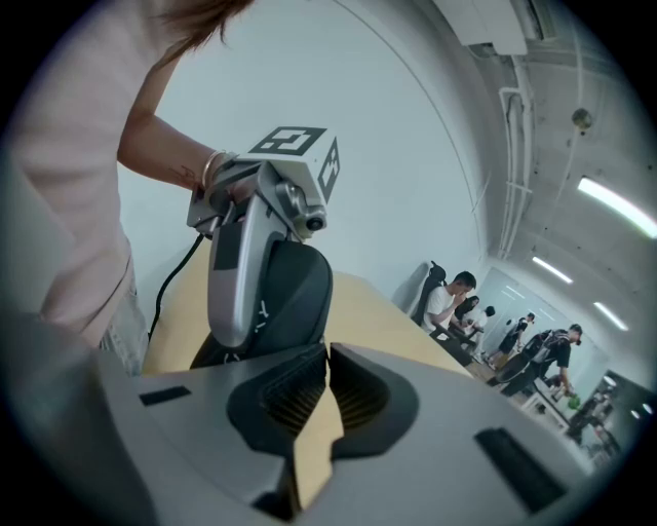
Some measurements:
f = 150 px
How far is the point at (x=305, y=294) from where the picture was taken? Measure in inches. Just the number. 4.5
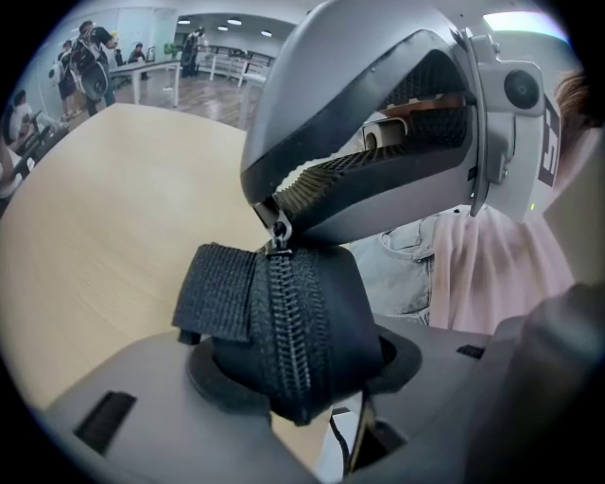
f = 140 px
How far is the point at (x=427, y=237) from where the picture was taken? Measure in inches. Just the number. 6.2
